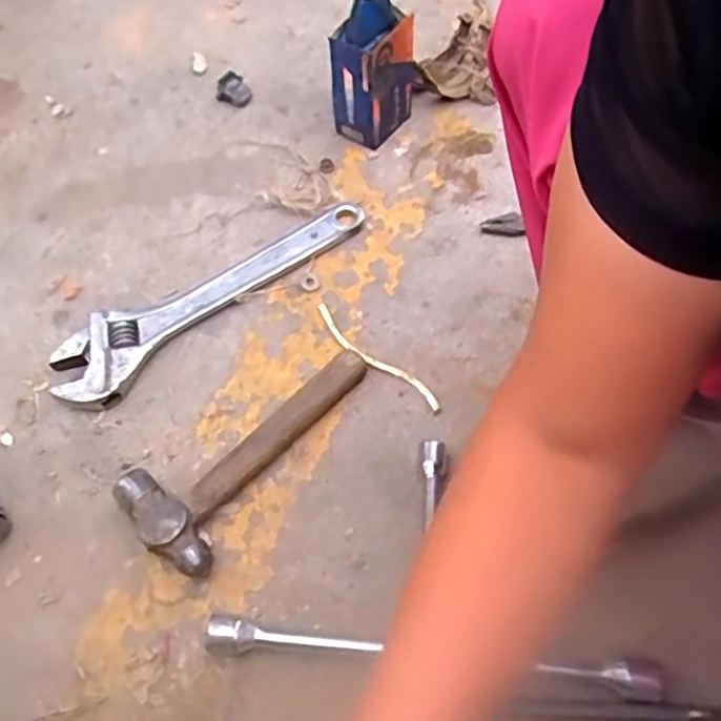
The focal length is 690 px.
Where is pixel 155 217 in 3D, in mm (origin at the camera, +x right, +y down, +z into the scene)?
(-231, -161, 776)

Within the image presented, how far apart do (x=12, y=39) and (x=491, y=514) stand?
38.25 inches

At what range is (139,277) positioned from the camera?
29.20 inches

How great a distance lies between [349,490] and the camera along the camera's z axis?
615mm

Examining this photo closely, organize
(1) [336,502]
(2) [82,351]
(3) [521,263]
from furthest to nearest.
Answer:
1. (3) [521,263]
2. (2) [82,351]
3. (1) [336,502]

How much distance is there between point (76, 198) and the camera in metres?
0.802

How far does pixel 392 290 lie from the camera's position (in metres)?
0.719

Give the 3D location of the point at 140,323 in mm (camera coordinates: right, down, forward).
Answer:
(-220, -37, 688)

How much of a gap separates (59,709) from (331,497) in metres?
0.265

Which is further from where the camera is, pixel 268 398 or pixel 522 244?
pixel 522 244

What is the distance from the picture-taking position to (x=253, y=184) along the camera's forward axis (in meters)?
0.786

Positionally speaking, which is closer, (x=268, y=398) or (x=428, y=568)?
(x=428, y=568)

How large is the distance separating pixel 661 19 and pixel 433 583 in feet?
0.801

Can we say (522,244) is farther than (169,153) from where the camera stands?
No

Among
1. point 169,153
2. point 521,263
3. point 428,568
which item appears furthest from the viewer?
point 169,153

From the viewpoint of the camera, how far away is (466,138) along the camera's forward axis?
822 mm

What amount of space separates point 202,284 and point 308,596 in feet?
1.095

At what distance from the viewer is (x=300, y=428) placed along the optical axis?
629 mm

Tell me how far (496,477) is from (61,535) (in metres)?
0.435

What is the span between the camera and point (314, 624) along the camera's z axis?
1.795 ft

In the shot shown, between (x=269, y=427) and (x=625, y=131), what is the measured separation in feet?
1.412

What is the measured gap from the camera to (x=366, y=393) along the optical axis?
0.657 meters

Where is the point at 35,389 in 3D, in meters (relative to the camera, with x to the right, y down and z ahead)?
(-0.319, 0.028, 0.675)
